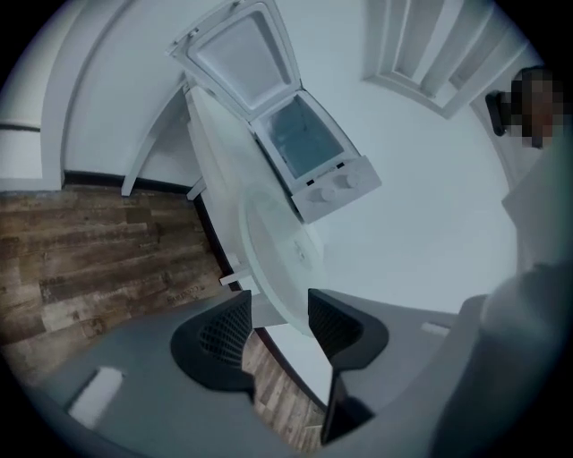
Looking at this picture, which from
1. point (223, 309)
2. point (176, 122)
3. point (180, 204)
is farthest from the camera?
point (180, 204)

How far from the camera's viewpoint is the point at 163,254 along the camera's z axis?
603 millimetres

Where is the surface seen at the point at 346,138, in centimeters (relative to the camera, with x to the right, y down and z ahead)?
(18.0, -26.4, 33.7)

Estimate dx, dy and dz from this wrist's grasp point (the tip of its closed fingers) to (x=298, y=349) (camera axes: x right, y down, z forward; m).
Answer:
(0.106, 0.973, 0.793)

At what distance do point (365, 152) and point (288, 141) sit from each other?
0.49 m

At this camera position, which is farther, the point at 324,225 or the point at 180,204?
the point at 180,204

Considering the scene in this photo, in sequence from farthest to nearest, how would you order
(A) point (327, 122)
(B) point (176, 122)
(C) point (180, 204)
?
(C) point (180, 204) → (B) point (176, 122) → (A) point (327, 122)

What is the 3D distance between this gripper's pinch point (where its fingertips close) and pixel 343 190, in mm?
304

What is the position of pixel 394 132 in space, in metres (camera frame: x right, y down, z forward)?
(0.631, -0.547, 0.555)

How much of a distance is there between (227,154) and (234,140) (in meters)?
0.09

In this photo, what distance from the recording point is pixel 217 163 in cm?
18.1

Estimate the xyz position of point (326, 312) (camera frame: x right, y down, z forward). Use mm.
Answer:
(26, 53, 73)

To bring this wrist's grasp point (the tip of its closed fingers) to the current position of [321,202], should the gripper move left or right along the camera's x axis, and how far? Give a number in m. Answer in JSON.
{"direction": "right", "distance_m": 0.091}

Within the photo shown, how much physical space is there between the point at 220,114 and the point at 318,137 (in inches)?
11.44

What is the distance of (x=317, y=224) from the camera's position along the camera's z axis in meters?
0.71

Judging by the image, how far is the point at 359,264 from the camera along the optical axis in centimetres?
67.1

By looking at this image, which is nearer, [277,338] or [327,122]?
[327,122]

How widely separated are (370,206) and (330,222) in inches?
8.97

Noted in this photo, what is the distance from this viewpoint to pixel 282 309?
3.59 inches

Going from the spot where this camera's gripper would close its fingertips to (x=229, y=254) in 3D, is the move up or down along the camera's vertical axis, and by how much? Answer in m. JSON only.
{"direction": "down", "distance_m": 0.141}

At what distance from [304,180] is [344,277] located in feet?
1.95

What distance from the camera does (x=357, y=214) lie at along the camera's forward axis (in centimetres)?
65.6

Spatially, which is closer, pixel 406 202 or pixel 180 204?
pixel 406 202

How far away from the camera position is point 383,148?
1.921 ft

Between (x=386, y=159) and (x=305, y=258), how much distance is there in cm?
75.0

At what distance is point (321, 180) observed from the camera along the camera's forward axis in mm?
345

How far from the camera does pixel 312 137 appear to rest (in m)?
0.38
